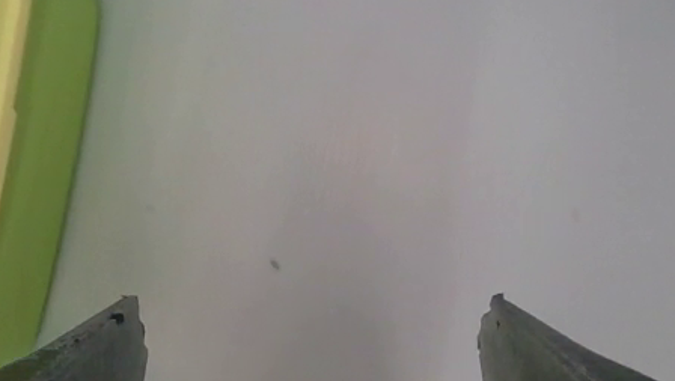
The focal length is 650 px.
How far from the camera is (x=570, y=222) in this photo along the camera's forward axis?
11.33 inches

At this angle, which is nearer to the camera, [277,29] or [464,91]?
[464,91]

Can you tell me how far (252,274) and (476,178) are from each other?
14.1 cm

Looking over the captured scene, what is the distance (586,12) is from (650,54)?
0.03m

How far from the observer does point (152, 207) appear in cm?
42.0

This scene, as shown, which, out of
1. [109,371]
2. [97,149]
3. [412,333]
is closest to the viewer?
[109,371]

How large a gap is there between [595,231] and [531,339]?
0.601 feet

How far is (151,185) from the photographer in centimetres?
42.2

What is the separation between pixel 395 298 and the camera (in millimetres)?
324

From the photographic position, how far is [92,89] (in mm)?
462

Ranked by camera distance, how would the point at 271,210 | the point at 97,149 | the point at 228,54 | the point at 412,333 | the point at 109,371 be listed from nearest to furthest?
the point at 109,371
the point at 412,333
the point at 271,210
the point at 228,54
the point at 97,149

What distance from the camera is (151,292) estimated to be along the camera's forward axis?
1.346 feet

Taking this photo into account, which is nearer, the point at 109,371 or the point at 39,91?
the point at 109,371

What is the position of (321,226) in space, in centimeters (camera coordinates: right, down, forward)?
(-0.9, 2.0, 35.2)

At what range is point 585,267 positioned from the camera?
0.28 metres

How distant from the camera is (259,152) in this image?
1.246 ft

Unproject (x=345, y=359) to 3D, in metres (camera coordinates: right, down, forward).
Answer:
(0.004, 0.088, 0.334)

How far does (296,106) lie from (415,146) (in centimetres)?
7.9

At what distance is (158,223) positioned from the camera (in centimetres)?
41.5

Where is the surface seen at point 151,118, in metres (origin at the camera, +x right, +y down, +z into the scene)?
(-0.123, -0.047, 0.429)

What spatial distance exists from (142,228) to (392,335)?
0.625ft

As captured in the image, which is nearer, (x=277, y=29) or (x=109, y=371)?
(x=109, y=371)

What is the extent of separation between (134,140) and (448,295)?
0.24m
